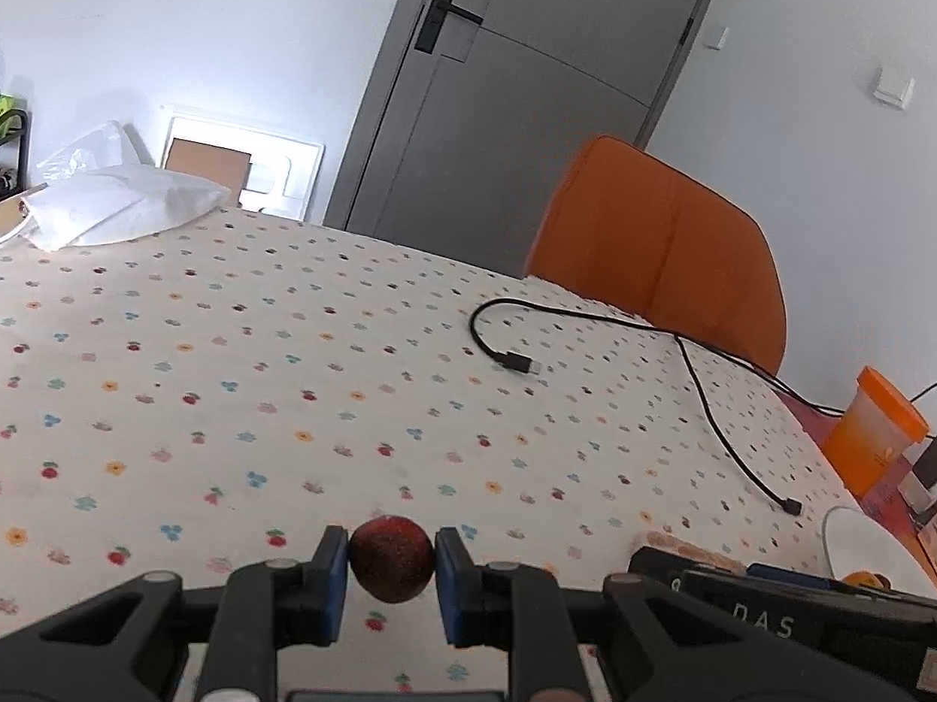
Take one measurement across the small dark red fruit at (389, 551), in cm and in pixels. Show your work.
Physical span ~ 2.3 cm
Opposite edges: (374, 518), (411, 598)
Span in pixels = sqrt((411 - 374)**2 + (598 - 518)**2) = 88 px
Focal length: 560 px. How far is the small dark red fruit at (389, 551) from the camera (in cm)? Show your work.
Distance = focal length * physical span / span in pixels = 560 * 2.3 / 88 = 14.6 cm
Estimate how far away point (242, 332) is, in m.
0.286
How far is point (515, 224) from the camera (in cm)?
170.7
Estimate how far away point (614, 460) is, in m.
0.308
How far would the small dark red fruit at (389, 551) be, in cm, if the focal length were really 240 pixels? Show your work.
Distance = focal length * physical span / span in pixels = 240 * 2.3 / 88 = 6.3 cm
